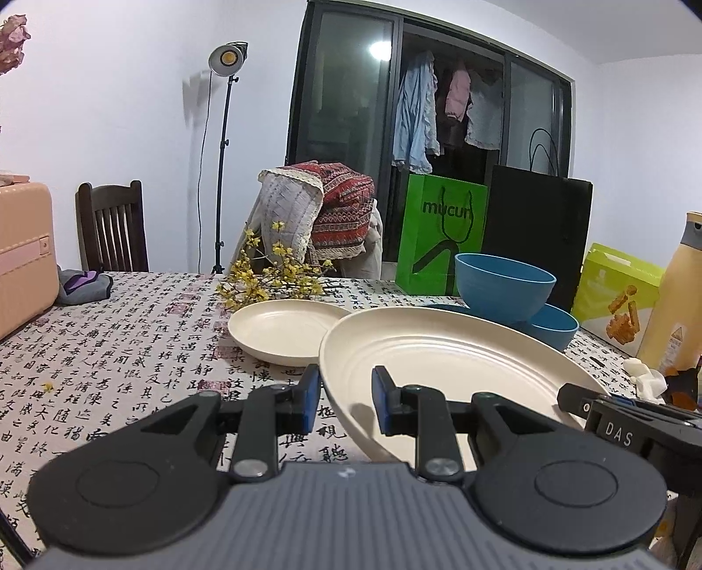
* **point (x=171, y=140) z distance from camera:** 55 inches
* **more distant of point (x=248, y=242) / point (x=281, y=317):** point (x=248, y=242)
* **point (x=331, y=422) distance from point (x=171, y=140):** 67 inches
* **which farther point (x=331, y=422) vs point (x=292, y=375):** point (x=292, y=375)
